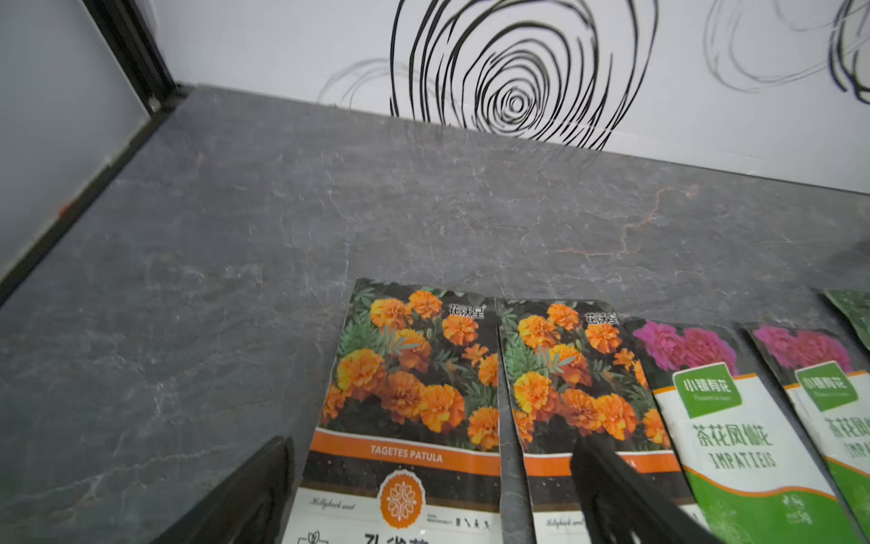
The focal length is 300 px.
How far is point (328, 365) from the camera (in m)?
0.199
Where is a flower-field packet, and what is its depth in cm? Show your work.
Position in the image: (403, 463)
Opposite edges: (321, 411), (498, 411)
Size in the image = 498 - 321 = 177 px
True size ~ 11.0 cm
Depth = focal length * true size / size in the image = 300 * 11.0 / 177 = 18.6 cm
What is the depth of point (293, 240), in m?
0.250
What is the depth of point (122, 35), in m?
0.314
